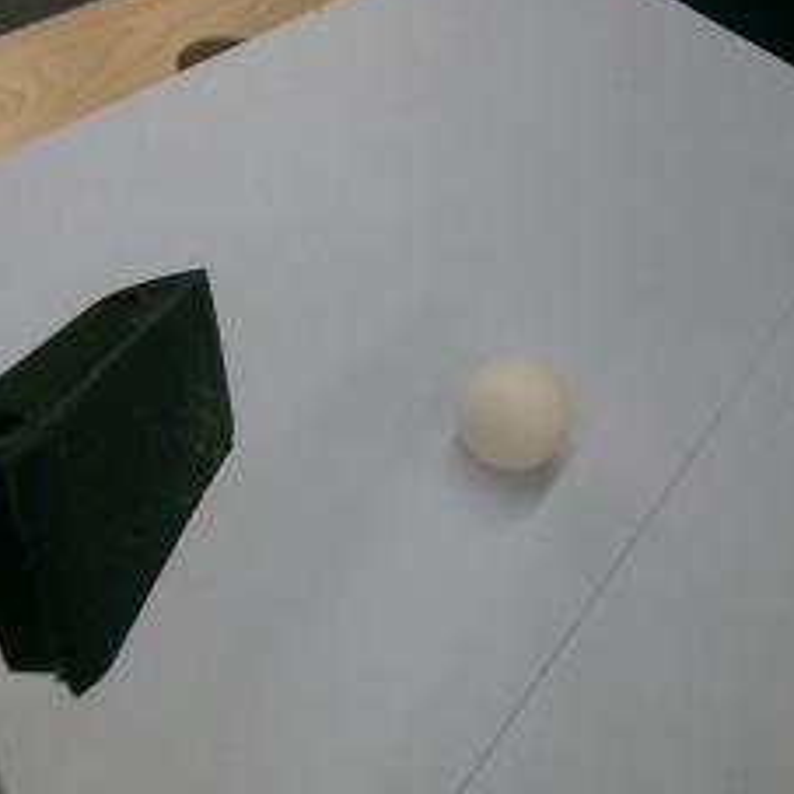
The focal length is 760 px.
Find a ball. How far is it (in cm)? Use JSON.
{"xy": [512, 414], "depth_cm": 25.1}
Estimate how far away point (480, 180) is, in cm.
36.3
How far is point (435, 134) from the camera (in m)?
0.38
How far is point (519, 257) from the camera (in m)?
0.34
